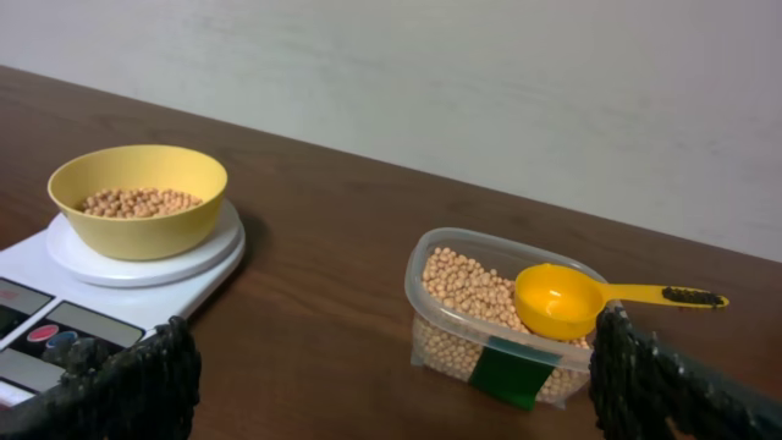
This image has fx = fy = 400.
The gripper's remaining advance to be level with the yellow scoop is 18.6 cm.
The Euclidean distance from the gripper fingertips to the bowl at <161, 166> is 33.1 cm.
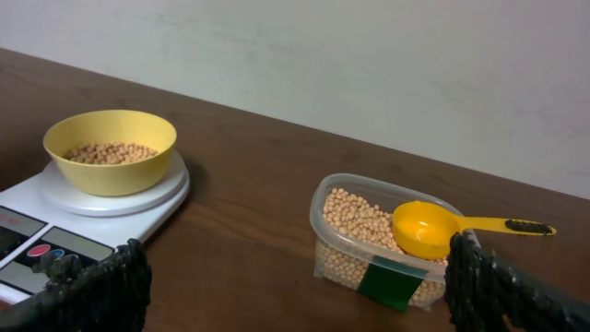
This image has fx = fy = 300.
The gripper's remaining advance to be level with the yellow scoop is 18.7 cm.
The Euclidean distance from the gripper fingertips to the bowl at <125, 125> is 32.7 cm.
